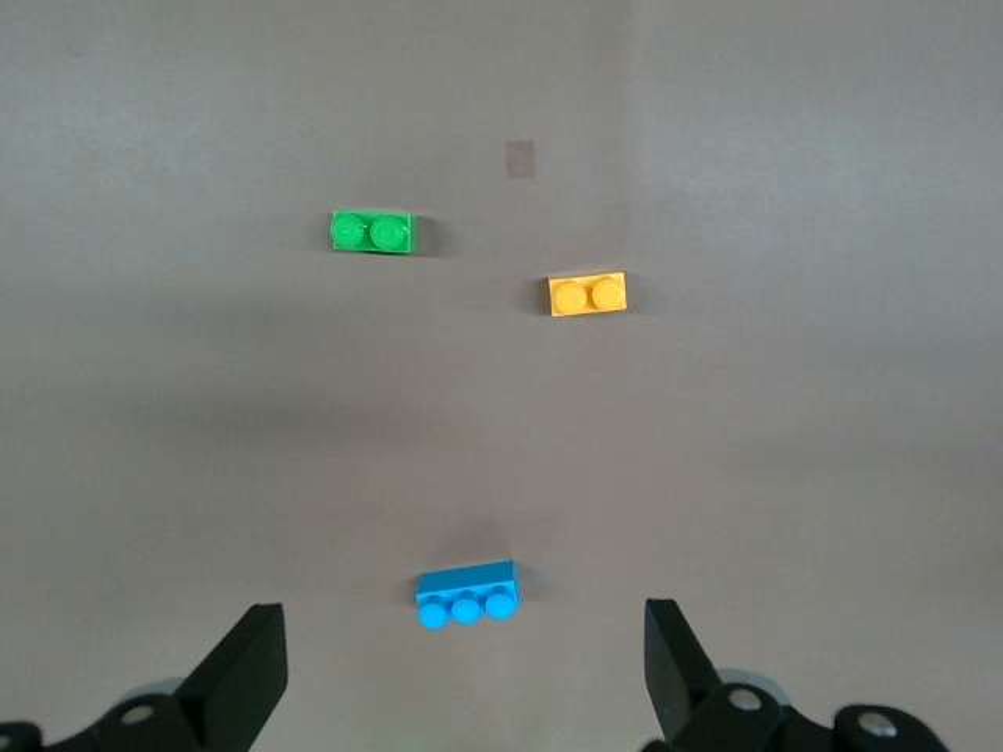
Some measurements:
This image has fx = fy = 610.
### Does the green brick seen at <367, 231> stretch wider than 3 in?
No

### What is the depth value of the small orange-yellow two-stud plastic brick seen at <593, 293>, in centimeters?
Roughly 49.6 cm

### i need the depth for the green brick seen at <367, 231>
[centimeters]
Roughly 48.4 cm

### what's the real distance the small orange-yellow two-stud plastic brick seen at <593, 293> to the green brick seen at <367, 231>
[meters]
Roughly 0.188 m

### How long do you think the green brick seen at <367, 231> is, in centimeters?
Roughly 6.5 cm

